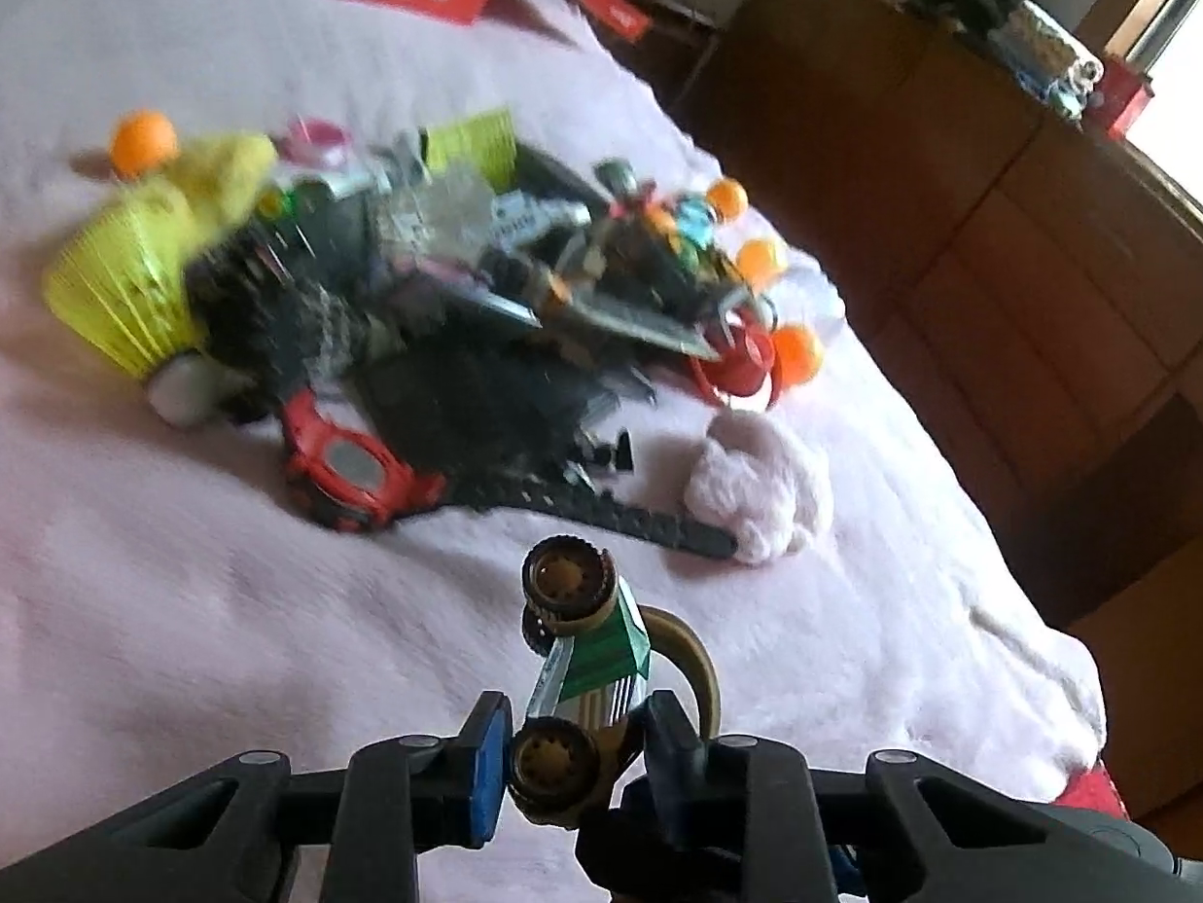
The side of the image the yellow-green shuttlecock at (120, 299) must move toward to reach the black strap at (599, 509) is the right.
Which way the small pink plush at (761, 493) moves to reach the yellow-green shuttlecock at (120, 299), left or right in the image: left.
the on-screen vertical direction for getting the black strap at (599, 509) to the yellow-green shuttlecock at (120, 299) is up
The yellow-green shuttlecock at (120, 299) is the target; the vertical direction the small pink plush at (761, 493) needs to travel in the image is up.
